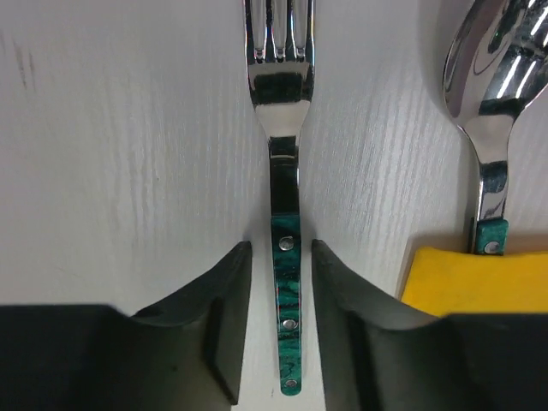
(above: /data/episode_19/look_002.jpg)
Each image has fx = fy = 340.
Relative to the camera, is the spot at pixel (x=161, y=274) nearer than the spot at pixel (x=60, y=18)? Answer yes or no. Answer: No.
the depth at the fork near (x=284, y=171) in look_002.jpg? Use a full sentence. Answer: From where the picture was taken, the fork near (x=284, y=171) in look_002.jpg is about 13.1 centimetres away.
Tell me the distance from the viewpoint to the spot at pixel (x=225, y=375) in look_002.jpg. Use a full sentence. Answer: Seen from the camera, the spot at pixel (x=225, y=375) in look_002.jpg lies at a depth of 6.9 centimetres.
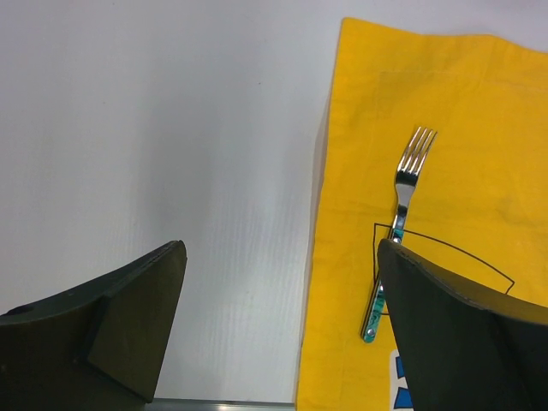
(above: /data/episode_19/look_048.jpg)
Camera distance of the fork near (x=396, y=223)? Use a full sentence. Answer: The distance from the camera to the fork near (x=396, y=223) is 32.6 centimetres.
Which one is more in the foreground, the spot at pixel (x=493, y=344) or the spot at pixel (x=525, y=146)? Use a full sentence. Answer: Comparing how far the spot at pixel (x=493, y=344) and the spot at pixel (x=525, y=146) are from the camera, the nearer is the spot at pixel (x=493, y=344).
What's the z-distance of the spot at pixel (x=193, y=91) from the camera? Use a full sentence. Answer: The camera is separated from the spot at pixel (x=193, y=91) by 30.2 centimetres.
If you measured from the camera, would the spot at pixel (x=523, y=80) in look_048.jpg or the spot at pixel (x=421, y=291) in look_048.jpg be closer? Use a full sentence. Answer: Of the spot at pixel (x=421, y=291) in look_048.jpg and the spot at pixel (x=523, y=80) in look_048.jpg, the one nearer the lens is the spot at pixel (x=421, y=291) in look_048.jpg.
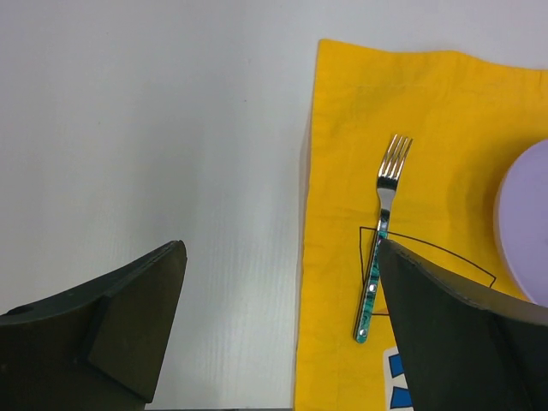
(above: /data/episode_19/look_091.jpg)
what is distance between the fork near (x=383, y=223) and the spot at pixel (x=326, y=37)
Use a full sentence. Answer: As the crow flies, the fork near (x=383, y=223) to the spot at pixel (x=326, y=37) is 20.3 centimetres.
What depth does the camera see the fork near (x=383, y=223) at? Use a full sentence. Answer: Measured from the camera, the fork near (x=383, y=223) is 34.6 centimetres away.
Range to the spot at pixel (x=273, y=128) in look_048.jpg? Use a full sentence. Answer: From where the picture was taken, the spot at pixel (x=273, y=128) in look_048.jpg is about 31.3 centimetres away.
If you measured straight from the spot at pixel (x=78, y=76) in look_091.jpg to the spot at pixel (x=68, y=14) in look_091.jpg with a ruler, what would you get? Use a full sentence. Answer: Taking depth into account, the spot at pixel (x=78, y=76) in look_091.jpg and the spot at pixel (x=68, y=14) in look_091.jpg are 6.0 centimetres apart.
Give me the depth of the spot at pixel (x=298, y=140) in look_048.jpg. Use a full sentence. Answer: From where the picture was taken, the spot at pixel (x=298, y=140) in look_048.jpg is about 31.6 centimetres away.
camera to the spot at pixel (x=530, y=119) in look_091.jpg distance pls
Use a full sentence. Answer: The camera is separated from the spot at pixel (x=530, y=119) in look_091.jpg by 38.3 centimetres.
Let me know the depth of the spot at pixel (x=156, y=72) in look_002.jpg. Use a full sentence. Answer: The z-distance from the camera to the spot at pixel (x=156, y=72) in look_002.jpg is 11.6 centimetres.
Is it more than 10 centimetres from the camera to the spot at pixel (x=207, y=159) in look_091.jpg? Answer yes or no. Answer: Yes.
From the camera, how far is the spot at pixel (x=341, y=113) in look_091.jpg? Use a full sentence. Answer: The range from the camera to the spot at pixel (x=341, y=113) in look_091.jpg is 34.6 centimetres.
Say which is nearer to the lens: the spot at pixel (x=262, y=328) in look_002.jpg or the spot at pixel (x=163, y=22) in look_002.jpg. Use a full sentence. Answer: Of the spot at pixel (x=262, y=328) in look_002.jpg and the spot at pixel (x=163, y=22) in look_002.jpg, the shallower in depth is the spot at pixel (x=163, y=22) in look_002.jpg.
